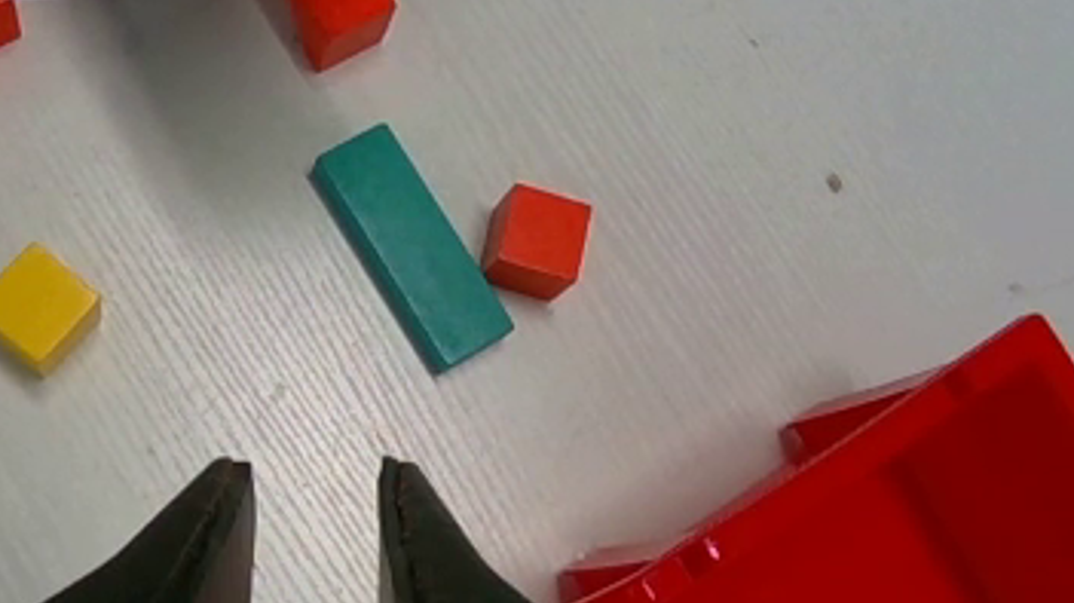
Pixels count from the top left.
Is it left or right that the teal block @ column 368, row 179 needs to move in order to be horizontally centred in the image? right
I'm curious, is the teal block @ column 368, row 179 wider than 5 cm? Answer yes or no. no
